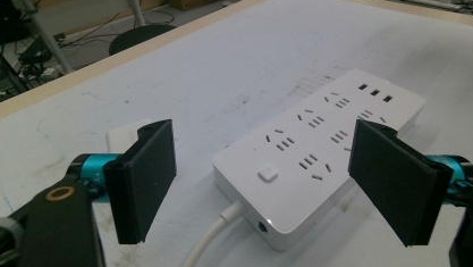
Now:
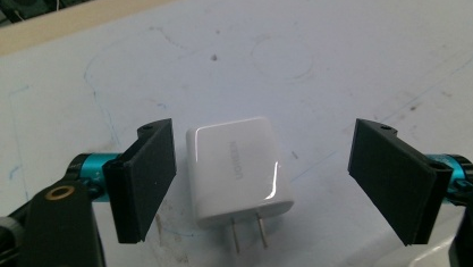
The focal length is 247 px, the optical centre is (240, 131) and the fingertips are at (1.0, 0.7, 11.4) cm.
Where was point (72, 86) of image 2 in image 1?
[29, 136]
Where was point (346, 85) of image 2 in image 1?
[207, 99]
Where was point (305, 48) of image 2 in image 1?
[184, 84]
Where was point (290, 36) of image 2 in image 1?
[175, 80]
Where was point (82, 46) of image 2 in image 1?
[34, 112]
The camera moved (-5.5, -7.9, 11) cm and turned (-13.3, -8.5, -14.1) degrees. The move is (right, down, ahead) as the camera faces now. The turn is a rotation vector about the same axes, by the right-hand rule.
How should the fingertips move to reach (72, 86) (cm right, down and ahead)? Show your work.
Match in image 1: (29, 136)
Lens distortion: small
Without the rotation = (29, 136) rotated by (13.3, 8.5, 14.1) degrees = (89, 36)
Disparity in y = 36 - 86 = -50 px
Pixels from centre = 36 - 131 = -95 px
Depth = (focal length × move down - pixels from centre × move ahead) / disparity = (247 × (-7.9) - (-95) × 11) / (-50) = (-1951.3 - (-1045)) / (-50) = -906.3 / (-50) = 18.1 cm
Right of the camera ≈ -12.5 cm
Down from the camera ≈ -3.3 cm
Offset = (right, down, depth) - fingertips = (-12.5, -3.3, 18.1) - (1.0, 0.7, 11.4) = (-13.5, -4.0, 6.7) cm
Would the fingertips close on that exact spot? no
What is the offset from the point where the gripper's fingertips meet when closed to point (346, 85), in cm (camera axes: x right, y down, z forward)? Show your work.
Match in image 1: (207, 99)
Lens distortion: small
Without the rotation = (207, 99) rotated by (13.3, 8.5, 14.1) degrees = (259, 36)
Disparity in x = 259 - 346 = -87 px
Pixels from centre = 259 - 240 = 19 px
Depth = (focal length × move right - pixels from centre × move ahead) / disparity = (247 × (-5.5) - 19 × 11) / (-87) = (-1358.5 - 209) / (-87) = -1567.5 / (-87) = 18.0 cm
Right of the camera = (x - centre x) × depth / focal length = (346 - 240) × 18.0 / 247 = 7.7 cm
Down from the camera = (y - centre y) × depth / focal length = (85 - 131) × 18.0 / 247 = -3.4 cm
Offset = (right, down, depth) - fingertips = (7.7, -3.4, 18.0) - (1.0, 0.7, 11.4) = (6.7, -4.1, 6.6) cm
Would the fingertips close on that exact spot? no
